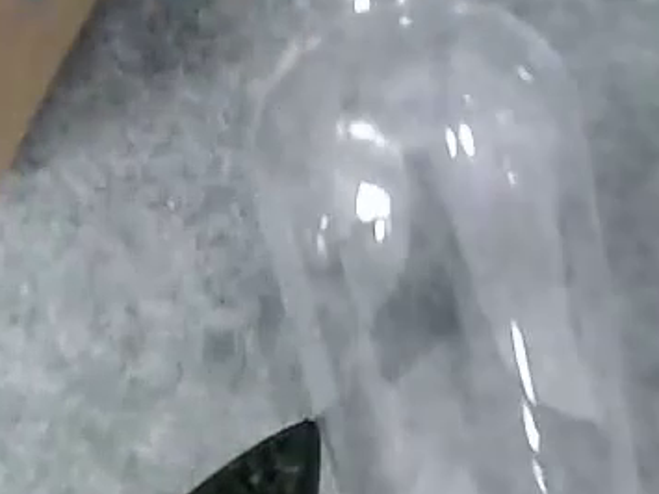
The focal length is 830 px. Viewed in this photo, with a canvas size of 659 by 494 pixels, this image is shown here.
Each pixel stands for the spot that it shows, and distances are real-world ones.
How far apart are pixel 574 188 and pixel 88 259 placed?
76 millimetres

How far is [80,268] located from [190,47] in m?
0.039

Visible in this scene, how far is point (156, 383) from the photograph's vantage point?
14.1 centimetres

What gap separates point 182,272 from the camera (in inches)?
5.29

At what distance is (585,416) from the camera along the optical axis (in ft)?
0.435

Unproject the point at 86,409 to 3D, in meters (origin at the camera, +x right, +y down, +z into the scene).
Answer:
(-0.040, 0.027, 0.143)

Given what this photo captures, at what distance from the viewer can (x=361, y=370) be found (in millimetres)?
128

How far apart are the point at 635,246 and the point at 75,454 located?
9.9cm

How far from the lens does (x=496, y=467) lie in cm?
12.8

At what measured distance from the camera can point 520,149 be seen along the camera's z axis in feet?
0.401

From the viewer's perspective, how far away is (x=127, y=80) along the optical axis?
5.00 inches

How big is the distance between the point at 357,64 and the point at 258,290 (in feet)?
0.125

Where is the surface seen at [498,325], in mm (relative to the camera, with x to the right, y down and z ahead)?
(25, 12, 123)

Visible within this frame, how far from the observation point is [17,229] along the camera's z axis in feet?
0.444

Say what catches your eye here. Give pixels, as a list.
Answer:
- clear bottle (437,299)
